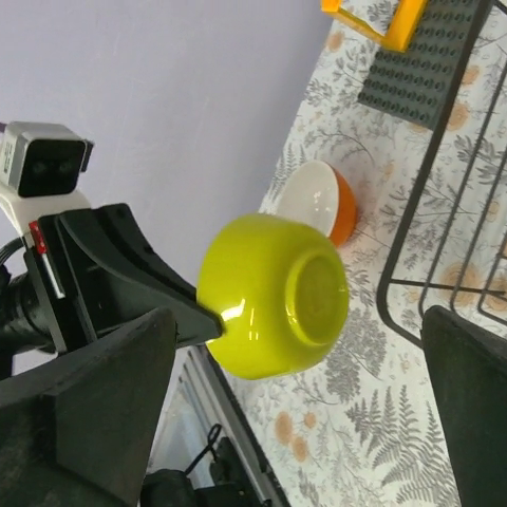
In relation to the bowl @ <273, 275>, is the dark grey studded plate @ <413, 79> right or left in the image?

Right

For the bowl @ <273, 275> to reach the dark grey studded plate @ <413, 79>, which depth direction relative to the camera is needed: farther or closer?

Farther

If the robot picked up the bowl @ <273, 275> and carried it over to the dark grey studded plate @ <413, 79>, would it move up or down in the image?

Up

